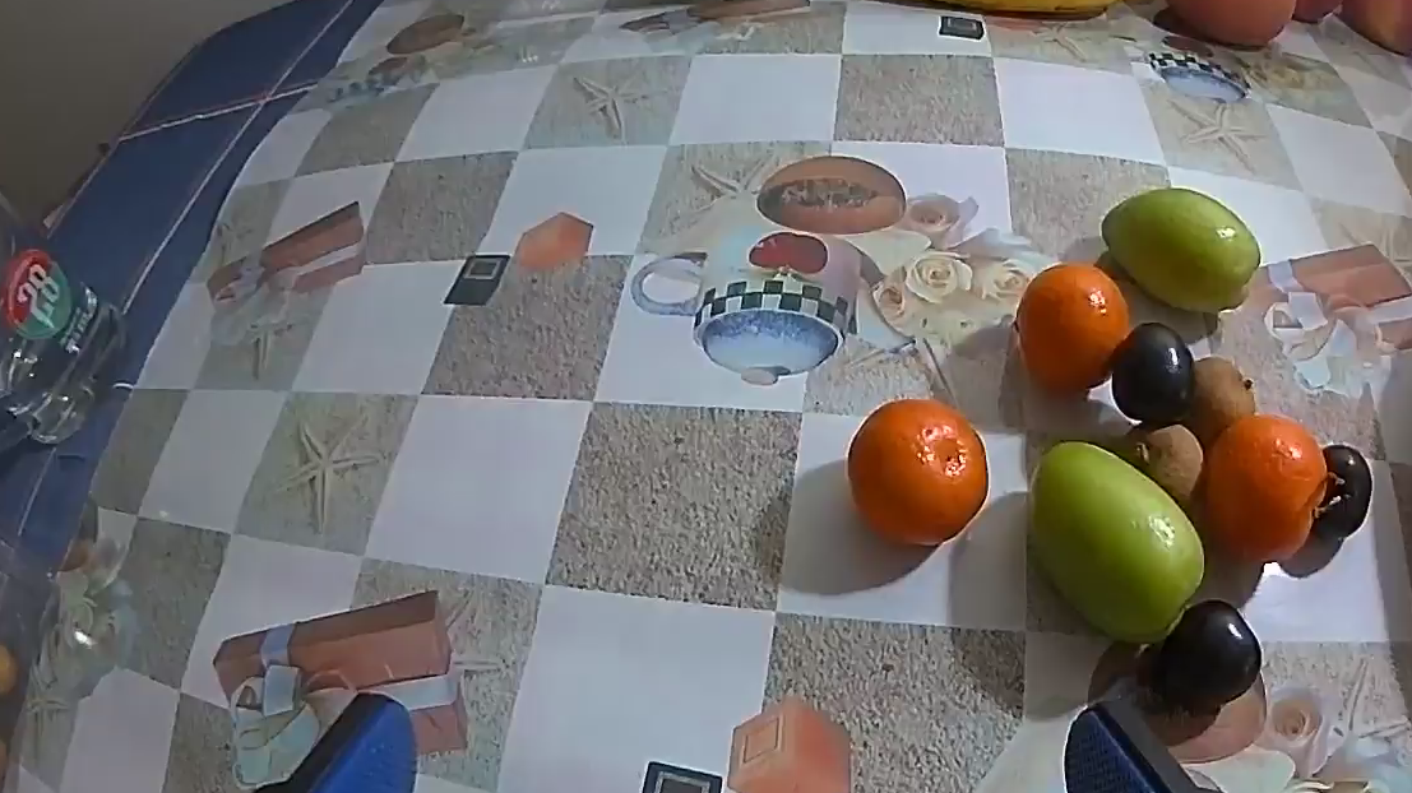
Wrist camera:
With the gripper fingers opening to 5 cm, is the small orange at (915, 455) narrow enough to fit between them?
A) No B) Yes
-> B) Yes
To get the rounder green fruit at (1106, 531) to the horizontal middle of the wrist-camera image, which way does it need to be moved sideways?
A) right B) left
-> B) left
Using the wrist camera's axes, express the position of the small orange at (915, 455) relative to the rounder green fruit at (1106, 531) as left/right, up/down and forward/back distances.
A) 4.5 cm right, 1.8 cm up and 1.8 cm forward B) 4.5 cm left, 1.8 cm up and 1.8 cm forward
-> B) 4.5 cm left, 1.8 cm up and 1.8 cm forward
